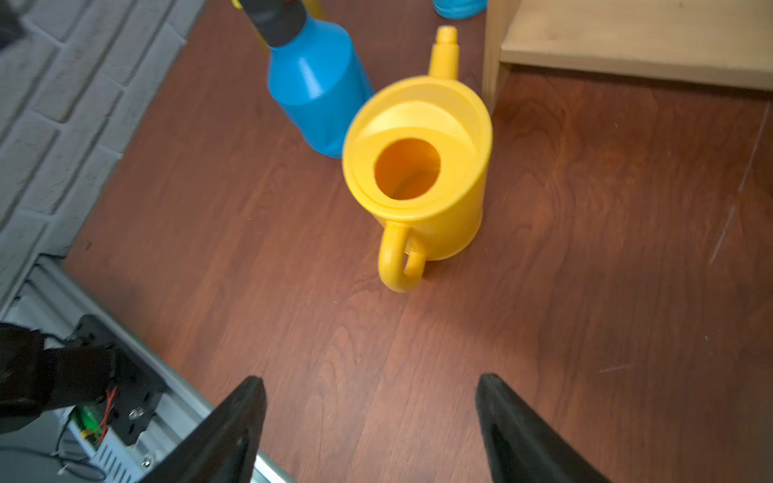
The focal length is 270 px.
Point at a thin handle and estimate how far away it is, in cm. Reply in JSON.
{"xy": [401, 277], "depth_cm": 19.0}
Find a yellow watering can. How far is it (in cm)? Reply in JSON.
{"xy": [417, 145], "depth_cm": 19.5}
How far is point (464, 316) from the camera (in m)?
0.251
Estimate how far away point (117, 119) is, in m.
0.532
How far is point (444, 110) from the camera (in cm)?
18.7
